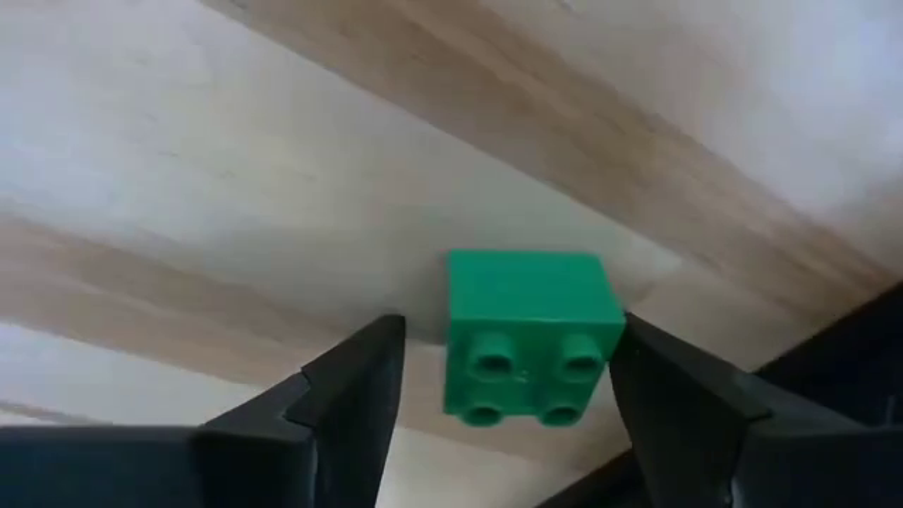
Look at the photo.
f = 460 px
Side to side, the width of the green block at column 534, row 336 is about 3.2 cm.
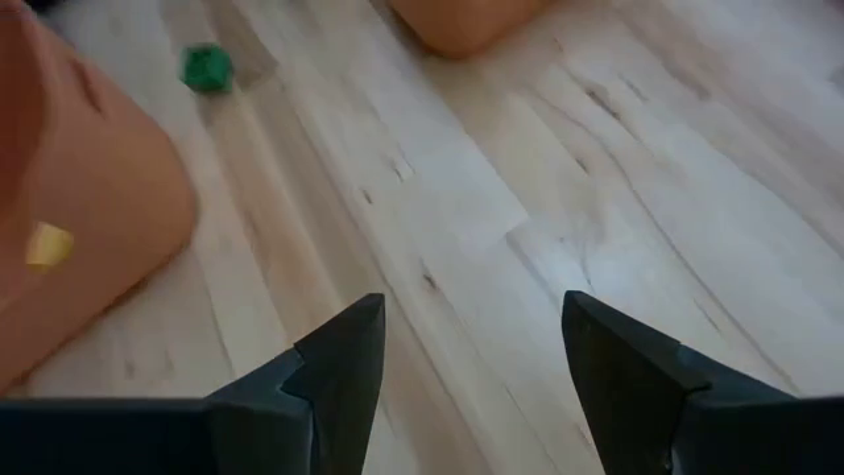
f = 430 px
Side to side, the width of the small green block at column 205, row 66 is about 4.2 cm.
